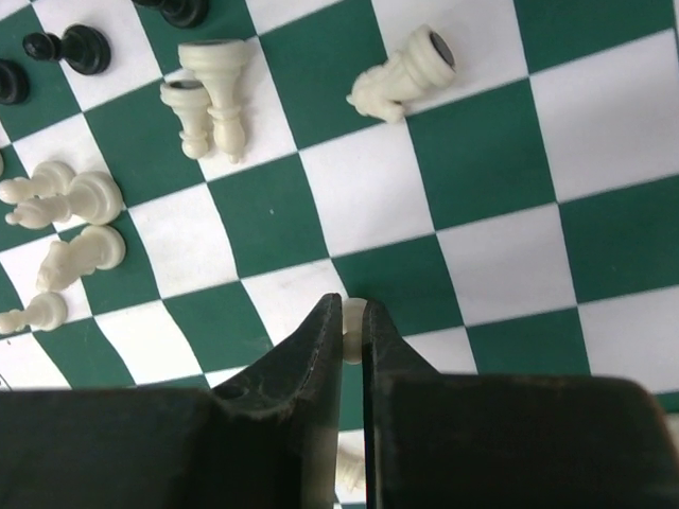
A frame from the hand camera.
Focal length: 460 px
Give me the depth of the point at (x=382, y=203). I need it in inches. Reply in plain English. It's roughly 5.8 in from the lens.
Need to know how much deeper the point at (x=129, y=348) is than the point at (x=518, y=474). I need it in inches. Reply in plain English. 6.8 in, approximately.
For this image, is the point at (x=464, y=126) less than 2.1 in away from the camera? No
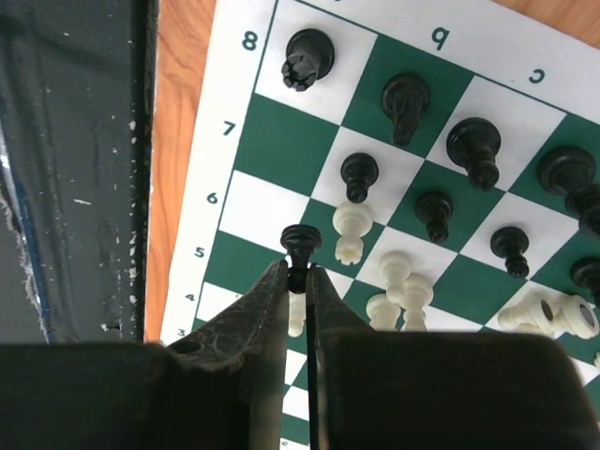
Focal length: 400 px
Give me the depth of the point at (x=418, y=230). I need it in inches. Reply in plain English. It's roughly 7.1 in from the lens.
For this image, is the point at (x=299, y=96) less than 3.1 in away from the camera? No
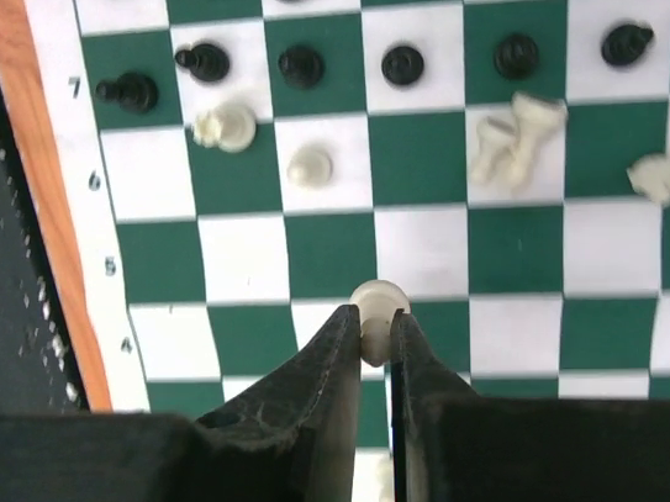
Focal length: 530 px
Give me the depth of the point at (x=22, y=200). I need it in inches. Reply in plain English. It's roughly 9.7 in from the lens.
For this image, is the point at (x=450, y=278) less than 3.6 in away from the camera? No
